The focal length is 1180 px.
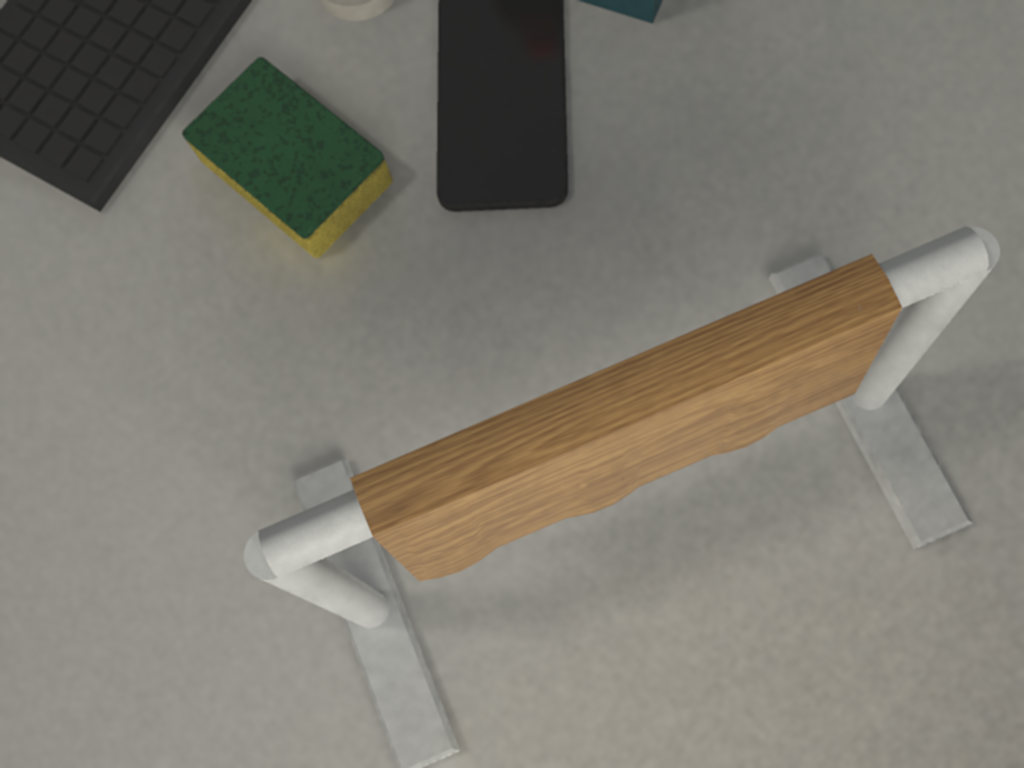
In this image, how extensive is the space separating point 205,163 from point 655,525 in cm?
32.8

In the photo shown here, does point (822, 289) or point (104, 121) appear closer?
point (822, 289)

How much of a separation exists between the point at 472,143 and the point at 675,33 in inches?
5.42

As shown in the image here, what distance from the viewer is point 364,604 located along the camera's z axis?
536 mm

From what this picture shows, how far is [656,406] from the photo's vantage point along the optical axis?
411 mm

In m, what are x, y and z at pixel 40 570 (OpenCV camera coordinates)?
(-0.250, 0.099, 0.623)

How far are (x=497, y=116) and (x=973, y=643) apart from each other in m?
0.377

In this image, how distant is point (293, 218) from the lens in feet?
2.081

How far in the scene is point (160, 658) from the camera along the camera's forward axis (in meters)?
0.605

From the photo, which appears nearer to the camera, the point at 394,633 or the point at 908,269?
the point at 908,269

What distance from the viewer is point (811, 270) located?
2.049 feet

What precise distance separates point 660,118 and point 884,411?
0.685 ft

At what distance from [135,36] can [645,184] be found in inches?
12.37

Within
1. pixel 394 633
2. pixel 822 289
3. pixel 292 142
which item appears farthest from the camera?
pixel 292 142

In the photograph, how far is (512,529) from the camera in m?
0.478

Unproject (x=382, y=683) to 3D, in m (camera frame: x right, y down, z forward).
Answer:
(-0.064, 0.148, 0.580)

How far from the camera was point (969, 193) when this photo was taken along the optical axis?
0.643 m

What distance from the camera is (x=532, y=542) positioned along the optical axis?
60.6cm

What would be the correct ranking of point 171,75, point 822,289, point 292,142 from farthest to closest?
1. point 171,75
2. point 292,142
3. point 822,289

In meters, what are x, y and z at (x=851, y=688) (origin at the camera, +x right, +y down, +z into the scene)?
(0.165, 0.148, 0.573)

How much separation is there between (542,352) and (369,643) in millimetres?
178

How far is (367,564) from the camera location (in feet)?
1.962
